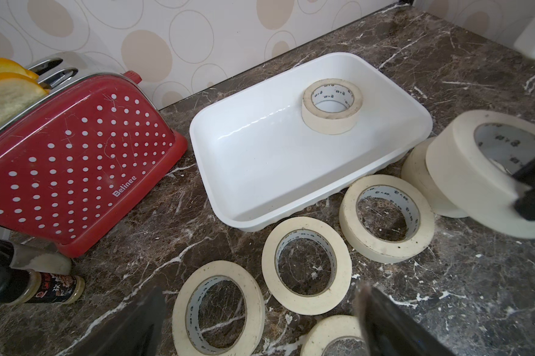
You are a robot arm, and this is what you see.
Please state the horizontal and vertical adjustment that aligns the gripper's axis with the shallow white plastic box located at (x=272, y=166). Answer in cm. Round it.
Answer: right: 2 cm, down: 6 cm
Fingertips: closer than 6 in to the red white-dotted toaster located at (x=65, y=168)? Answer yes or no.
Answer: no
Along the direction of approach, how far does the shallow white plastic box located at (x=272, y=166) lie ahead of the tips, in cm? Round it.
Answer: 29 cm
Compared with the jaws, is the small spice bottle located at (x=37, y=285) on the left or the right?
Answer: left
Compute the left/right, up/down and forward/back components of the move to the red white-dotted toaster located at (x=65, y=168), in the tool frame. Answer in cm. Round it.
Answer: left: 27 cm, down: 2 cm, forward: 19 cm
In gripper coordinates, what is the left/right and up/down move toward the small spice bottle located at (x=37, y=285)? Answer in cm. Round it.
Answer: left: 30 cm, down: 15 cm
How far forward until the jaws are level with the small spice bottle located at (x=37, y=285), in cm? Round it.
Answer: 12 cm
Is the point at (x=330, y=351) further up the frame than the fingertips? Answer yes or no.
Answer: no
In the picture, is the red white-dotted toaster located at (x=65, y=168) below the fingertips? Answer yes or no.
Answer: no
